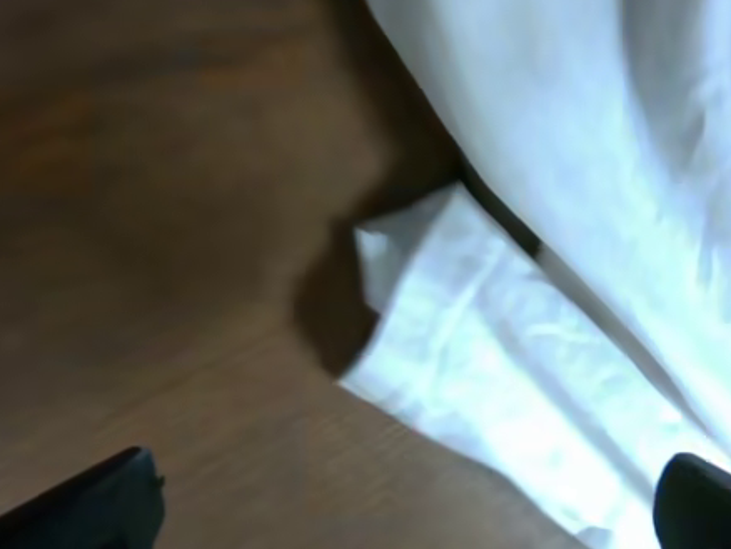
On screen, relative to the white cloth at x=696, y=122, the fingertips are lower.
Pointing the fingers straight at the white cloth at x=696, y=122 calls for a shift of 84 mm to the right and 48 mm up.
